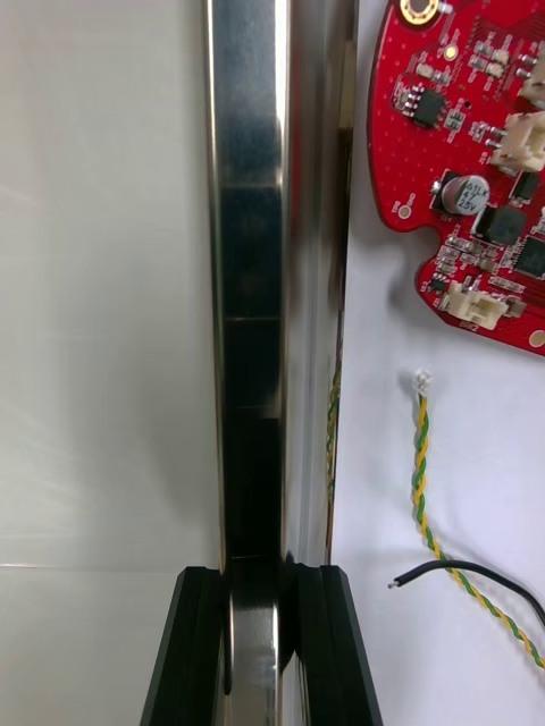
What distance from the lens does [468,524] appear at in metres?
0.220

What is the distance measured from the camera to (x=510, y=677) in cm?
24.7

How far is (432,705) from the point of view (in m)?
0.254

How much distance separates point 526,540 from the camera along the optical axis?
221mm

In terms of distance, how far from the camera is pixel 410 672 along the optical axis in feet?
0.814

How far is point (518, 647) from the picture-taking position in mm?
241

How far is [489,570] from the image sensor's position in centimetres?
22.6

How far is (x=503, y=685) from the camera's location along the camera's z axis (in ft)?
0.817

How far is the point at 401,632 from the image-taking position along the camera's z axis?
0.788 feet
